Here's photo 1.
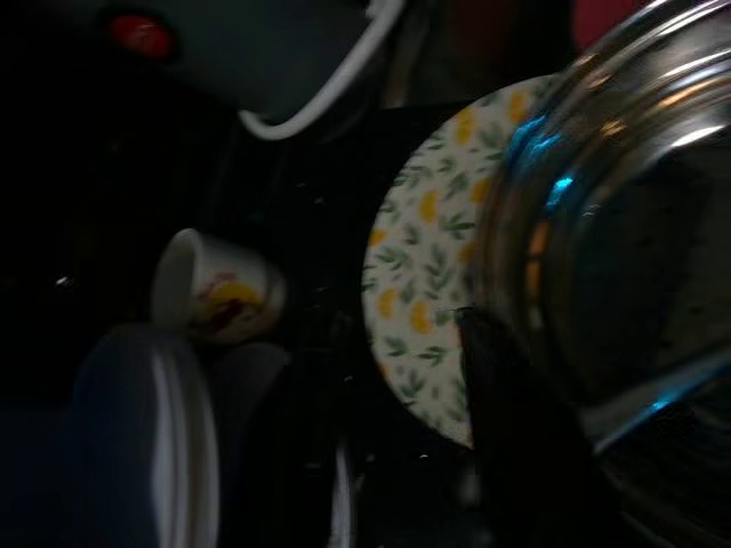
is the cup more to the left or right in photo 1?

Left.

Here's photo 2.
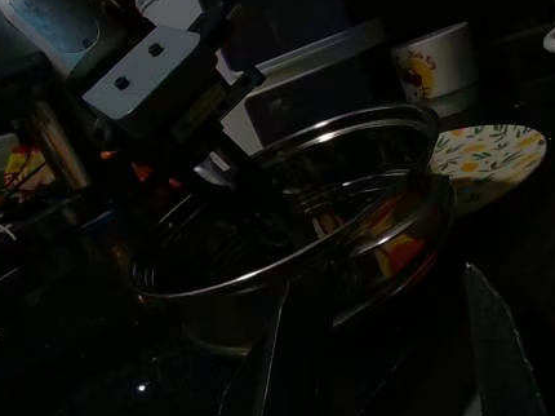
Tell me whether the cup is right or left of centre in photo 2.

Right.

